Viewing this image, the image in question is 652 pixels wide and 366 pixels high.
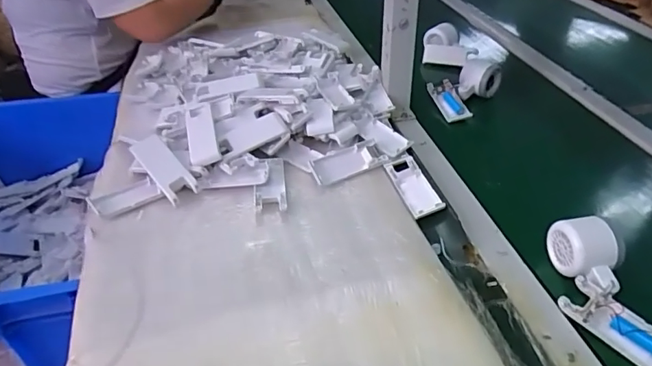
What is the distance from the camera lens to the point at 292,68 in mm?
807

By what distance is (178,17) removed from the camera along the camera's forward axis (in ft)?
3.303

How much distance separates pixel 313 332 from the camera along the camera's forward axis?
1.468 ft

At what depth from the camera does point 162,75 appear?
86.4 centimetres

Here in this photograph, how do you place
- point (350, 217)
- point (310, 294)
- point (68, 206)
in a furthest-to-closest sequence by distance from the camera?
point (68, 206)
point (350, 217)
point (310, 294)

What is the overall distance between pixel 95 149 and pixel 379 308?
0.731 metres

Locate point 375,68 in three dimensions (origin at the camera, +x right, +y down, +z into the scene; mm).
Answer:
(80, -185, 782)

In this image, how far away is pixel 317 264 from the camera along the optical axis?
0.521m

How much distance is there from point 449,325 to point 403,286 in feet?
0.193

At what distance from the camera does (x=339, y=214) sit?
22.58 inches

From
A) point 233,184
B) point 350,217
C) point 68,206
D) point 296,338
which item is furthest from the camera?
point 68,206

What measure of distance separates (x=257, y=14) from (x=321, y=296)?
88.1 cm

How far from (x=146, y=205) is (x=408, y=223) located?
309 millimetres

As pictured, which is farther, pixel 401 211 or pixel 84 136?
pixel 84 136

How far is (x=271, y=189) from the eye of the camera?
60.9cm

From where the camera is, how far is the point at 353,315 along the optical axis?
460 millimetres

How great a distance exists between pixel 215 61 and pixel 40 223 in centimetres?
43.6

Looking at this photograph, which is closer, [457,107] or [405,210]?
[405,210]

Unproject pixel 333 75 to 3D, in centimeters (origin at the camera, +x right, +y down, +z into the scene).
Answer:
(1.3, -16.4, 74.9)

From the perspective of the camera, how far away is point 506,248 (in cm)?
54.8

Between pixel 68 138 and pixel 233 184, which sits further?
pixel 68 138

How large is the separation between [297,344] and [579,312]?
0.261 metres

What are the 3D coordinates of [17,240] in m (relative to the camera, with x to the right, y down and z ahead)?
(-0.560, 0.104, 0.932)
